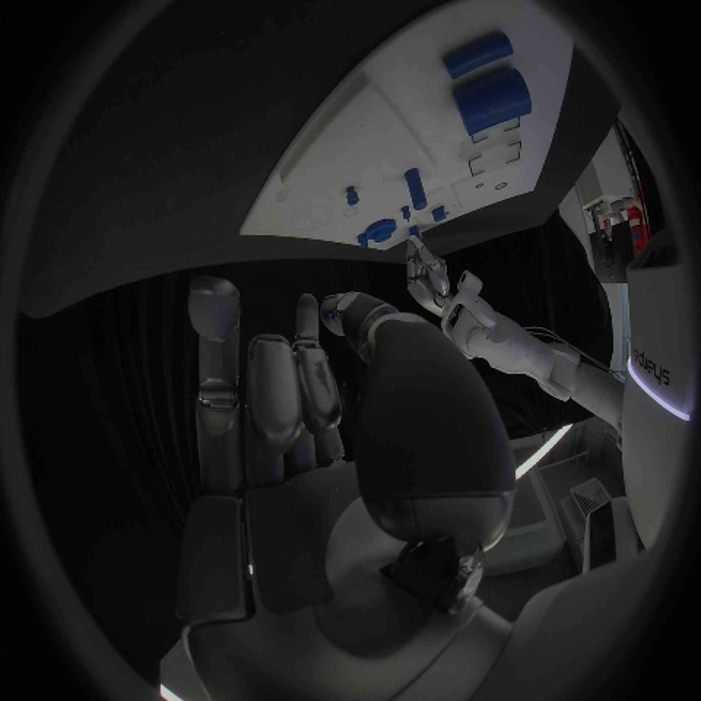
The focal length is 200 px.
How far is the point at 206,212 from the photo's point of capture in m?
0.17

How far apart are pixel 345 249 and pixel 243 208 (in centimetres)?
28.7

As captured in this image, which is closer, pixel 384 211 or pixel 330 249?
pixel 384 211

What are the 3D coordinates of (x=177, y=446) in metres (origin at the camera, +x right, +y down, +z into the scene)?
(-0.868, 0.396, 0.730)

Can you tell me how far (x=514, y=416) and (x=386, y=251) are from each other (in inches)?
51.03

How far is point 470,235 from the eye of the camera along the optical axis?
0.54 meters

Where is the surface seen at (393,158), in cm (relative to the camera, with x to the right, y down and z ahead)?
(4.8, -15.5, 15.8)

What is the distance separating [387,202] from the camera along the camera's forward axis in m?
0.27

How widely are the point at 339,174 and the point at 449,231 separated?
1.461 ft

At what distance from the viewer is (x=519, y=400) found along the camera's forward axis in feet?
3.25

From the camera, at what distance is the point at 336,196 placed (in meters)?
0.20

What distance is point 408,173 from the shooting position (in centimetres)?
18.1

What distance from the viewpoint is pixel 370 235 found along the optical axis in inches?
13.84

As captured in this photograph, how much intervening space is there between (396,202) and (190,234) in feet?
0.99

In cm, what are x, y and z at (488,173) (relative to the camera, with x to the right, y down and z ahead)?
(20.8, -20.8, 19.5)

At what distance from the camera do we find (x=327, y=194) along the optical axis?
0.644 feet

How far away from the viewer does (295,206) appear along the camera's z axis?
0.724ft

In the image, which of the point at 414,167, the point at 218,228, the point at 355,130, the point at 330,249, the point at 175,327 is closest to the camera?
the point at 355,130

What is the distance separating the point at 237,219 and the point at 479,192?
382 millimetres

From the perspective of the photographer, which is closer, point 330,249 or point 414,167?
point 414,167

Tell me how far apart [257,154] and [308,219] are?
13.3 centimetres

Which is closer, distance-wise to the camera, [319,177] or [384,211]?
[319,177]

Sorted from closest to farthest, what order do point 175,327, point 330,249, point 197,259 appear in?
point 197,259 < point 330,249 < point 175,327
